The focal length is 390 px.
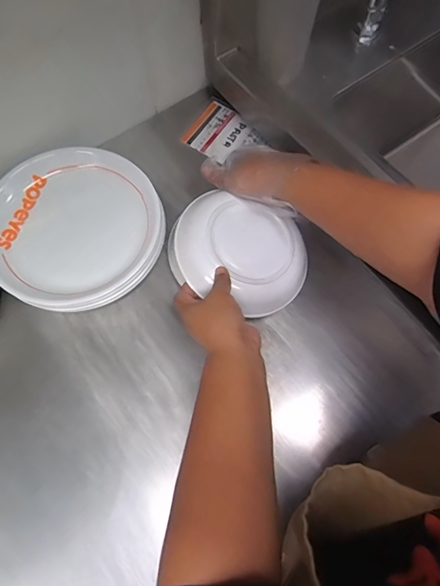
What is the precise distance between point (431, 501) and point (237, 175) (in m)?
0.366

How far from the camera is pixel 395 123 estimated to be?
905 mm

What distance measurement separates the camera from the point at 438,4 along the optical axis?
684mm

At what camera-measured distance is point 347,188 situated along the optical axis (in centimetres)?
37.8

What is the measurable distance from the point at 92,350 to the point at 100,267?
17.8 centimetres

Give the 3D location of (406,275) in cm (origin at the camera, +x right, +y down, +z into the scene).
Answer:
(16.8, -1.6, 35.2)

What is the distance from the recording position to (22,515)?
1.430 feet

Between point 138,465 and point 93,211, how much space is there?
383 mm

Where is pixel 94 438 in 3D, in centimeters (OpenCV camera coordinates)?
(-14.9, 17.4, 46.4)

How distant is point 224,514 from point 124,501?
0.714ft

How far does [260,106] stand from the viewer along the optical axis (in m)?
0.535

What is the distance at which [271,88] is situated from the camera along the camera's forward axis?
51.6 centimetres

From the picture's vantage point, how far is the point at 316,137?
1.642 feet

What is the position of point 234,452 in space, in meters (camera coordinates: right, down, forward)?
(0.011, 0.122, 0.298)

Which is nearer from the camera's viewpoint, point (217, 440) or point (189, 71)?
point (217, 440)

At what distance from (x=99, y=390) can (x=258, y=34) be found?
50.9 cm

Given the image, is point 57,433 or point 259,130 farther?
point 259,130

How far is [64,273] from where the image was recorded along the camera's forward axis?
1.967ft

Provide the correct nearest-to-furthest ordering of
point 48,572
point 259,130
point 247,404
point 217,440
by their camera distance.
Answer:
1. point 217,440
2. point 247,404
3. point 48,572
4. point 259,130

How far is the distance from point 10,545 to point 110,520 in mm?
110

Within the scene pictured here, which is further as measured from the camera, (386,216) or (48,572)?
(48,572)

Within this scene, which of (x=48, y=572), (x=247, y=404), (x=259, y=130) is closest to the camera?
(x=247, y=404)

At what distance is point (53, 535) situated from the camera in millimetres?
428
